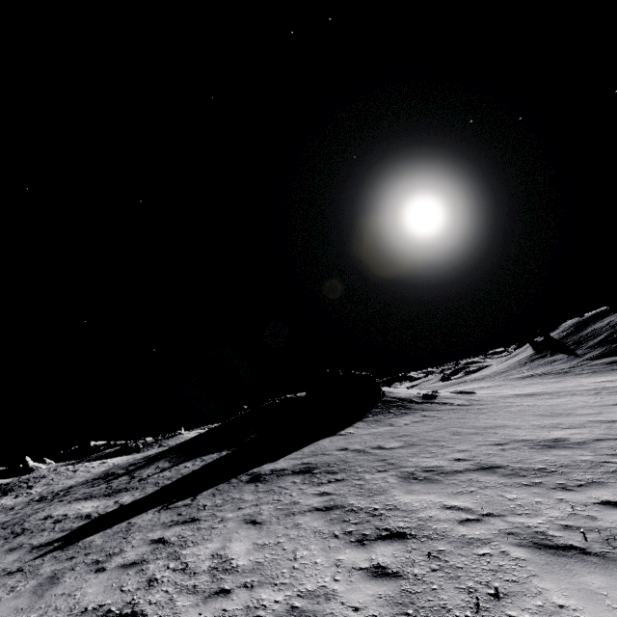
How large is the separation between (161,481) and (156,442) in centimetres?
4676

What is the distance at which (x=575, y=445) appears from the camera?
848cm

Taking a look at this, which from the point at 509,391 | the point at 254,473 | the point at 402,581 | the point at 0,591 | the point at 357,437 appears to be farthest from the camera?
the point at 509,391

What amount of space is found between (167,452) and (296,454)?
57.3 ft

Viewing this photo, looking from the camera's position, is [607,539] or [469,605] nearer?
[469,605]

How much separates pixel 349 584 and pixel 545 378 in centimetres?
4320

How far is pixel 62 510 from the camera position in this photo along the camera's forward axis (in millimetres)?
13398

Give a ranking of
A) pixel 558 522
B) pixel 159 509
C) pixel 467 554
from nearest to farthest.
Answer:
1. pixel 467 554
2. pixel 558 522
3. pixel 159 509

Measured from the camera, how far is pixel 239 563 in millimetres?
5277

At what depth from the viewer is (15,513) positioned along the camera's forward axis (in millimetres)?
18922

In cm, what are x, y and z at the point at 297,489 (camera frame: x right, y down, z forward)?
(-33, 534, 911)

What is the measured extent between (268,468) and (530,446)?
30.4 feet

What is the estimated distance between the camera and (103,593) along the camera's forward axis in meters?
5.29

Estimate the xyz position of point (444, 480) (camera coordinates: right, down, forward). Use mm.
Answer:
(3289, 4149, 7438)

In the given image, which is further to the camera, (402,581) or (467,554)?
(467,554)

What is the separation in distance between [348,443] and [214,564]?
9399mm

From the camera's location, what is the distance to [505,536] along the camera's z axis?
15.0 ft

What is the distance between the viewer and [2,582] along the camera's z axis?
22.7 ft

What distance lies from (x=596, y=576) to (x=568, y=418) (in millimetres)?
11251

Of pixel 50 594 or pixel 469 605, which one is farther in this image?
pixel 50 594

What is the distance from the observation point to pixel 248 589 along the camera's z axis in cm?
445

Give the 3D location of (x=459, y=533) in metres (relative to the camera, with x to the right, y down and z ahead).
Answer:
(2.38, 3.55, 4.87)

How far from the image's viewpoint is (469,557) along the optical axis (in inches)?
166
